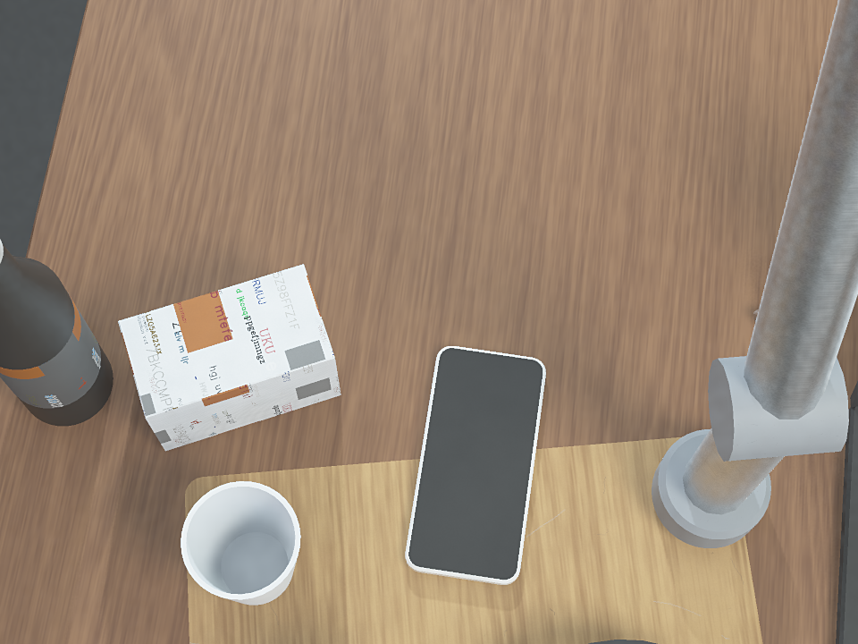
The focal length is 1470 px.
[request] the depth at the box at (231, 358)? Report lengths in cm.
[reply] 88.1cm
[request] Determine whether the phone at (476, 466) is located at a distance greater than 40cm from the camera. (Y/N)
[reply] Y
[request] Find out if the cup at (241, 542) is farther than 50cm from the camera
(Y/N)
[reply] Y
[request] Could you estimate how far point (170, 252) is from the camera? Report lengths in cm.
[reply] 98.6cm
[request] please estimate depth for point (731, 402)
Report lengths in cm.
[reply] 72.3cm
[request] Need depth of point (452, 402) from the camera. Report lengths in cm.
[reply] 94.3cm
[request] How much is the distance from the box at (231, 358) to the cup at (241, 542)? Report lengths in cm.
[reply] 12.0cm
